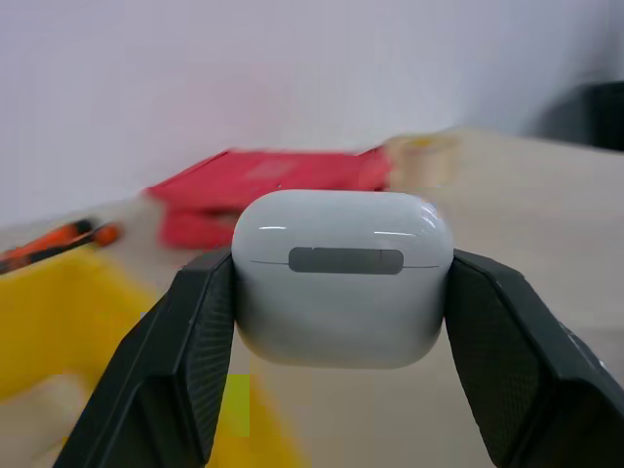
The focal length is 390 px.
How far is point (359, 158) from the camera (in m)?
0.482
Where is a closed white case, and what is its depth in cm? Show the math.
Position in the image: (344, 277)
Edge pixels: (237, 276), (446, 282)
Apparent size = sqrt((446 - 237)**2 + (282 - 276)**2) = 209 px
True size ~ 4.8 cm
Depth = focal length * true size / apparent size = 390 * 4.8 / 209 = 9.0 cm
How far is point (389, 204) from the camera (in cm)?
8.9
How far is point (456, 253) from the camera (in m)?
0.089
